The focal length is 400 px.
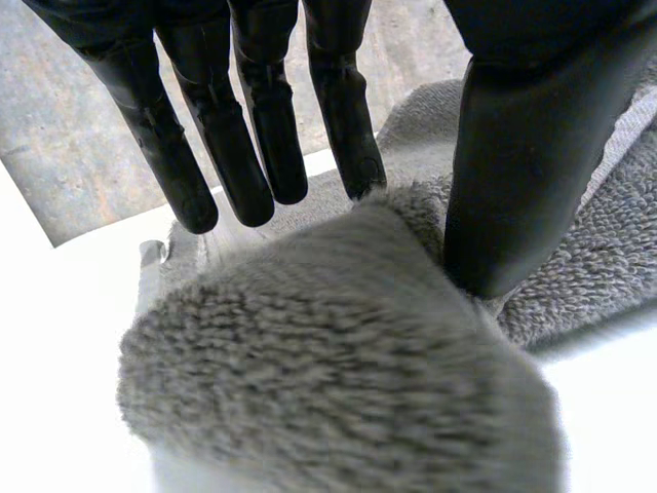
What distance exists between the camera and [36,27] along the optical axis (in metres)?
0.512

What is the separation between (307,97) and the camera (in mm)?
623

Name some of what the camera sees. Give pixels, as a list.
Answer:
- towel (339, 390)

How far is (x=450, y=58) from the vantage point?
664mm

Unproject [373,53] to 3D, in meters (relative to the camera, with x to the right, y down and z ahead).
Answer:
(0.068, -0.308, 0.629)

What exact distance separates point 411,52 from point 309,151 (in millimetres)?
228

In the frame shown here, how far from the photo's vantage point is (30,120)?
1.770 feet

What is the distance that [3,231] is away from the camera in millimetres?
479

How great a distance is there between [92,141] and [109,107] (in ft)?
0.176

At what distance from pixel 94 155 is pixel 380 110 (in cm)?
43.8

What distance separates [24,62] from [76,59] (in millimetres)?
61

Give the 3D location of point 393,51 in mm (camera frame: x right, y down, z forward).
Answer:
(102, -315, 637)

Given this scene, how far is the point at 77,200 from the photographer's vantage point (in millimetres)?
585

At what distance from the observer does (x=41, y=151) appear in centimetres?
55.4

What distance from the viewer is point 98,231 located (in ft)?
1.884
